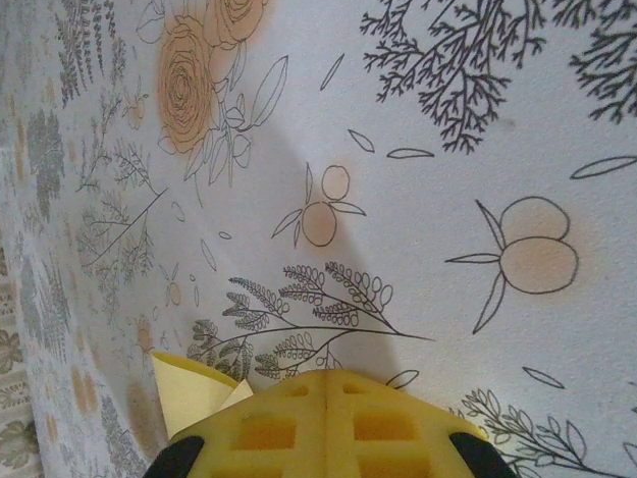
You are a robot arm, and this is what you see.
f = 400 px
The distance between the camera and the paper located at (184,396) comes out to 14 cm.
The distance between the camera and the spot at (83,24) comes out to 20 cm.
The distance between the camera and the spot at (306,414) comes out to 7 cm.
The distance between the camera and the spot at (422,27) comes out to 7 cm.
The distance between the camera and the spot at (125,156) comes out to 18 cm.
